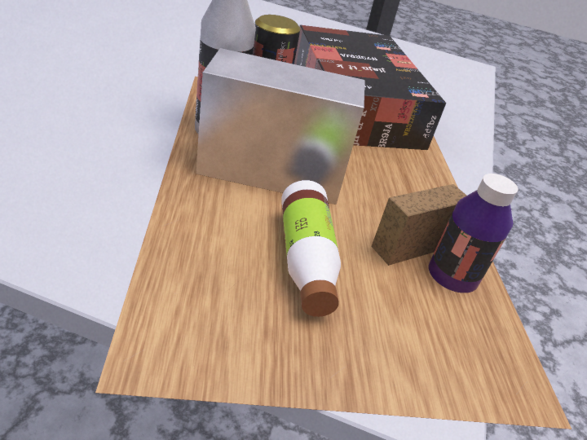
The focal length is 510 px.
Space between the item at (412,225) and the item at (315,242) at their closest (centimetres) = 4.6
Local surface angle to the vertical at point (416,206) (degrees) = 90
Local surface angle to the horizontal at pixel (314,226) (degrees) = 4
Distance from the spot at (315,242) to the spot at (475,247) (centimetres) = 14.2
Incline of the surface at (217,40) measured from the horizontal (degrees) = 90
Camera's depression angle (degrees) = 38
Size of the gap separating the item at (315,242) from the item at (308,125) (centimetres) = 2.9
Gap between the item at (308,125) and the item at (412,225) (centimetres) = 7.0
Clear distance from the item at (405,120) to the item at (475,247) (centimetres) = 20.8
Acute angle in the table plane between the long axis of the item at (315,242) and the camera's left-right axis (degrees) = 86
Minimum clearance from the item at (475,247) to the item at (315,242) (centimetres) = 10.0
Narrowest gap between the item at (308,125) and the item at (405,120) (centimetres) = 6.0
